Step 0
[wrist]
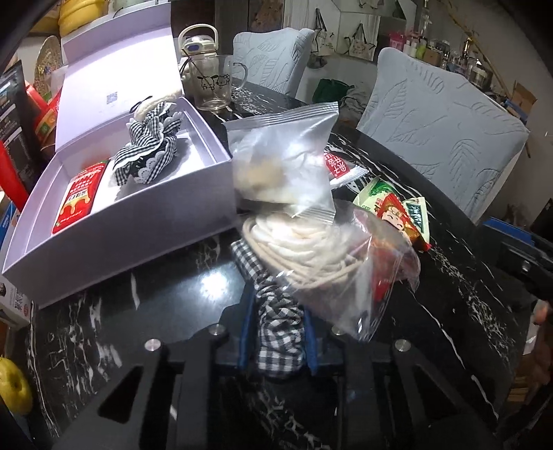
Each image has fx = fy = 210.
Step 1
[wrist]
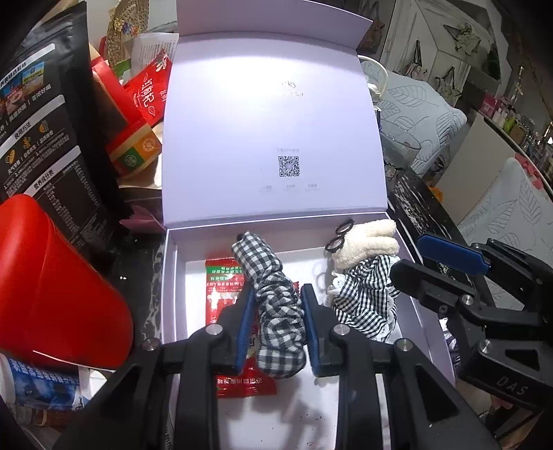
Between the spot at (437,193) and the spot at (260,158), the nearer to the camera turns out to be the spot at (260,158).
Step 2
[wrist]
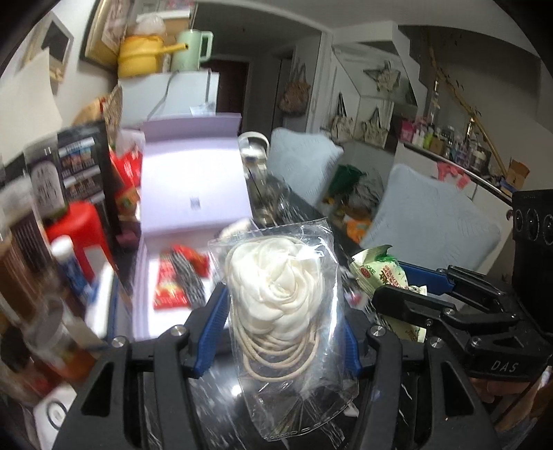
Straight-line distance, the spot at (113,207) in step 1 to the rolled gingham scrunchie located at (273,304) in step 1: 19.4 cm.
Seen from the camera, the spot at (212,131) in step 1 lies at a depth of 16.4 cm.
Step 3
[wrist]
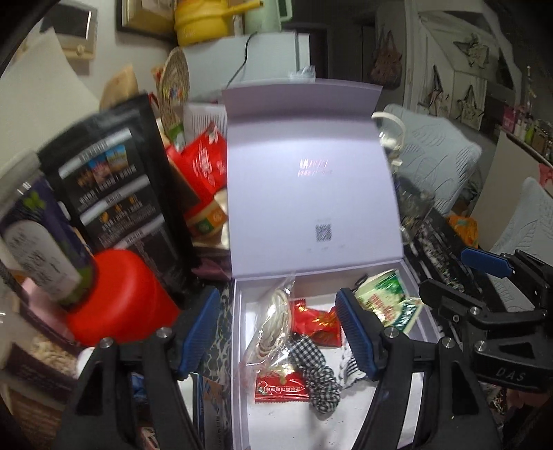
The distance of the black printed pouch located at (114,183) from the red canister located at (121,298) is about 11.6 cm.
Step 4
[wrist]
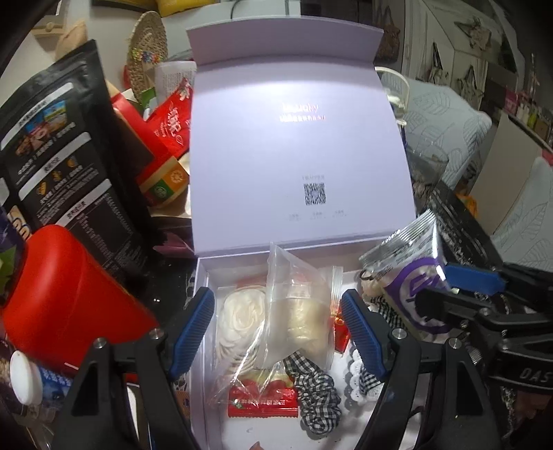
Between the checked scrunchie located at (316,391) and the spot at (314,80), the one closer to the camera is the checked scrunchie located at (316,391).
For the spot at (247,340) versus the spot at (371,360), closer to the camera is the spot at (371,360).
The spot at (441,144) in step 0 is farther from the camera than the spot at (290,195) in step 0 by 23.6 cm.
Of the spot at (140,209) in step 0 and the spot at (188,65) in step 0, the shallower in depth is the spot at (140,209) in step 0.
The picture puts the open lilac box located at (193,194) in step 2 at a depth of 39.4 cm.
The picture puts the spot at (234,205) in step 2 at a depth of 42.0 cm.
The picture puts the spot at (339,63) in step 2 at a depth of 157.8 cm.
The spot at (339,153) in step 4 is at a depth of 18.5 cm.
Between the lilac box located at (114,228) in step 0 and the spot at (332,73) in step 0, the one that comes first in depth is the lilac box located at (114,228) in step 0.
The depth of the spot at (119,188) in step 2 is 32.0 cm.
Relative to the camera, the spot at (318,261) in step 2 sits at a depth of 11.9 cm.
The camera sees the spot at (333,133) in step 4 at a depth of 18.5 cm.
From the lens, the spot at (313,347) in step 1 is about 7.3 cm away.
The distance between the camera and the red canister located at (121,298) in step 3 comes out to 12.1 cm.
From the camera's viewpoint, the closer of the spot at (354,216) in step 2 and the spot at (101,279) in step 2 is the spot at (101,279) in step 2.
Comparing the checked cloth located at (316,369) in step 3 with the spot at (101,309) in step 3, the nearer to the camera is the spot at (101,309) in step 3.
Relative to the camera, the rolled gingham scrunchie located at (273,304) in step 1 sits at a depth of 9.6 cm.
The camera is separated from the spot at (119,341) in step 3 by 10.7 cm.
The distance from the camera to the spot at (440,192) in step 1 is 116.8 cm.
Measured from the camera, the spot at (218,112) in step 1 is 16.4 cm away.
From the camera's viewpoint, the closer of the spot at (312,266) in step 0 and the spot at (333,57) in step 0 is the spot at (312,266) in step 0.
